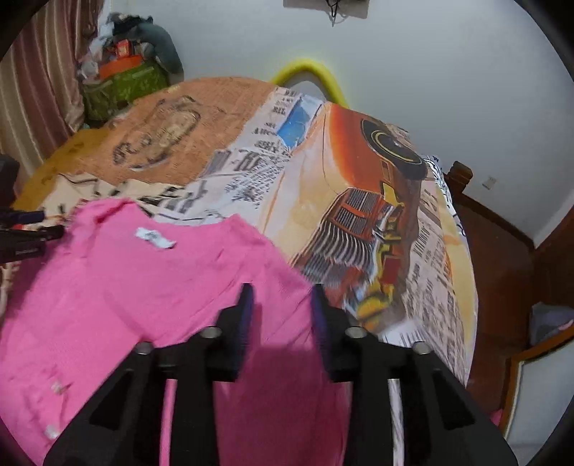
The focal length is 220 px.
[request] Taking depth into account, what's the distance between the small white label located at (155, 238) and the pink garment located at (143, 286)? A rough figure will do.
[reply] About 2 in.
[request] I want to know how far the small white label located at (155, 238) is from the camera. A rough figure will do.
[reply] About 7 in.
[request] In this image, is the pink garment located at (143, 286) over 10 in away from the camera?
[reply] No.
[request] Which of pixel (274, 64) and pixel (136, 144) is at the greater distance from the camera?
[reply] Pixel (274, 64).
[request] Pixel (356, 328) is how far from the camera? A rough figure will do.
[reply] About 3 in.
